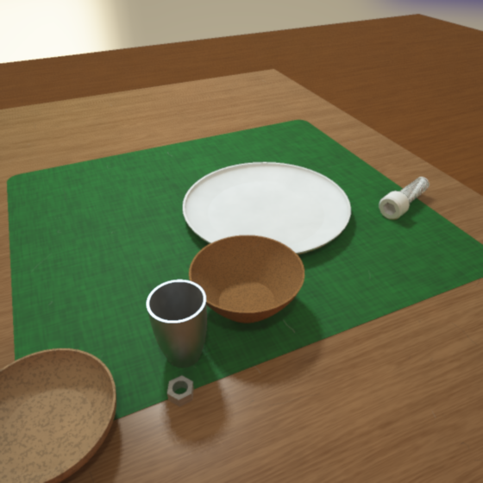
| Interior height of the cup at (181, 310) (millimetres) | 62 |
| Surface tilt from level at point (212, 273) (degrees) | 56 |
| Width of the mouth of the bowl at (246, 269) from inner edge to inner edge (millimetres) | 104 |
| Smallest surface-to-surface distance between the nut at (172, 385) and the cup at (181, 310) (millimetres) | 11 |
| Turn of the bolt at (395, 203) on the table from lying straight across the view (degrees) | 45 |
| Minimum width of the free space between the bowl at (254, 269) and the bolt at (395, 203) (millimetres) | 177 |
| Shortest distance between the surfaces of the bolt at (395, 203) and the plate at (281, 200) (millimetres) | 37 |
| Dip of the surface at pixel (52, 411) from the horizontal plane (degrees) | 0 |
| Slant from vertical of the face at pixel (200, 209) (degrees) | 75 |
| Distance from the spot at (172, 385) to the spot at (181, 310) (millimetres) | 63 |
